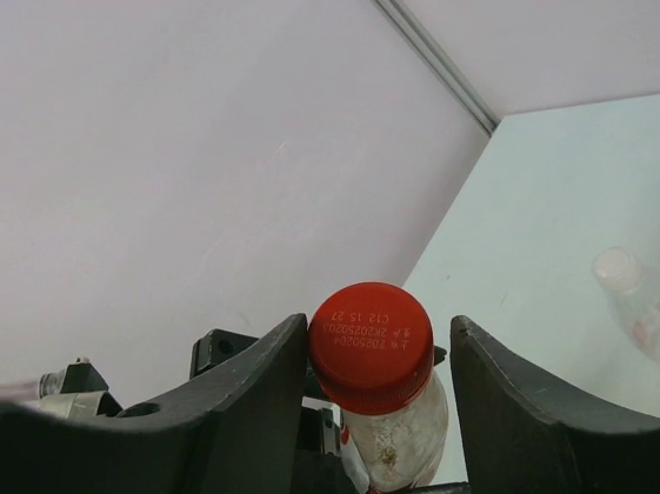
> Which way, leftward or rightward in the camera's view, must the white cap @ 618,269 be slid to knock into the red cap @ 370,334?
leftward
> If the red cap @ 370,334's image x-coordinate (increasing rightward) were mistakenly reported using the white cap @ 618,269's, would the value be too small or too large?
too large
